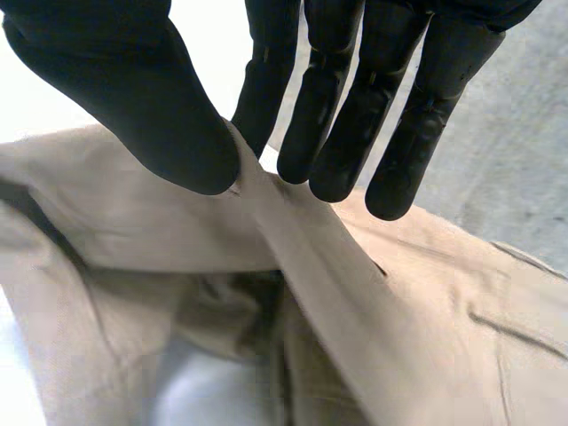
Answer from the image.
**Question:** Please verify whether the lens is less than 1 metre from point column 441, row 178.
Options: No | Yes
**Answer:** Yes

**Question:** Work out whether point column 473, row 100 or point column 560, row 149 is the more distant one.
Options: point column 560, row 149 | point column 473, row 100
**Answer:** point column 473, row 100

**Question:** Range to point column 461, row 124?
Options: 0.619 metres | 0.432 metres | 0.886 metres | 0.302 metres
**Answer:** 0.619 metres

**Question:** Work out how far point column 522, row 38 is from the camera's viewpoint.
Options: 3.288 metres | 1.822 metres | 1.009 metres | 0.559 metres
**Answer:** 0.559 metres

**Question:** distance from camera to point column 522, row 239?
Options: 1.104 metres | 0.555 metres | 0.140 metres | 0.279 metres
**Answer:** 0.555 metres

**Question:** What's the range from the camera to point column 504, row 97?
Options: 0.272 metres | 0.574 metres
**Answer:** 0.574 metres

